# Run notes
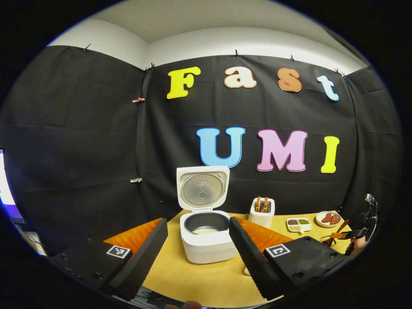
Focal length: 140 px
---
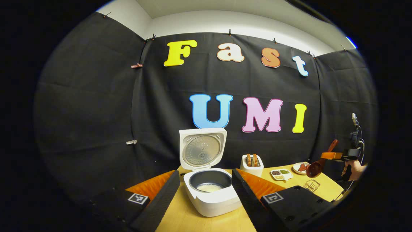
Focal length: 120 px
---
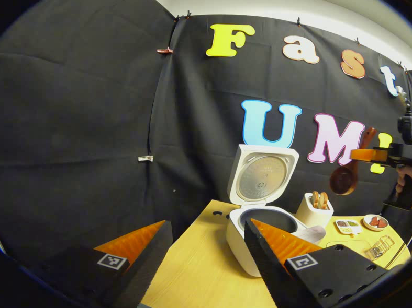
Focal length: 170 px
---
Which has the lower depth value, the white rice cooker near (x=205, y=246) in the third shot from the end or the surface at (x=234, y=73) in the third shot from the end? The white rice cooker near (x=205, y=246) in the third shot from the end.
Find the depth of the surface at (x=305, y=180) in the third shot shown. ~812 mm.
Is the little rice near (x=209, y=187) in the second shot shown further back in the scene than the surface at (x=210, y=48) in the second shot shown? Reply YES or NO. NO.
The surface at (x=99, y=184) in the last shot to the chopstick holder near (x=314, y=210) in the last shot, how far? ~921 mm.
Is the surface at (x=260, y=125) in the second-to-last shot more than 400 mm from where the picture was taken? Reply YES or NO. YES.
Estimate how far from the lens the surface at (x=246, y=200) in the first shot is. ~881 mm.
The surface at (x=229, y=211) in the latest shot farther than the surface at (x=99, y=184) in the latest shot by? ~187 mm.
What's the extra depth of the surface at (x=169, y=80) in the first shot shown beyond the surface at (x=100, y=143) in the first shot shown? ~257 mm.
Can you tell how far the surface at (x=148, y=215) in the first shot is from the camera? ~1014 mm.
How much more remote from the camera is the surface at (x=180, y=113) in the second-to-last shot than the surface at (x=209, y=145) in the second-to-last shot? ~325 mm.
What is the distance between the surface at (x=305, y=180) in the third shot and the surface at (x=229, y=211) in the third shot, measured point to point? ~464 mm.
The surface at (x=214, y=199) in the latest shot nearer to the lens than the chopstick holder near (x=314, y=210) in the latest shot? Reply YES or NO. NO.
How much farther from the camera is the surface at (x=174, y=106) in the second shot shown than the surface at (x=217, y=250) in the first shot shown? 534 mm.
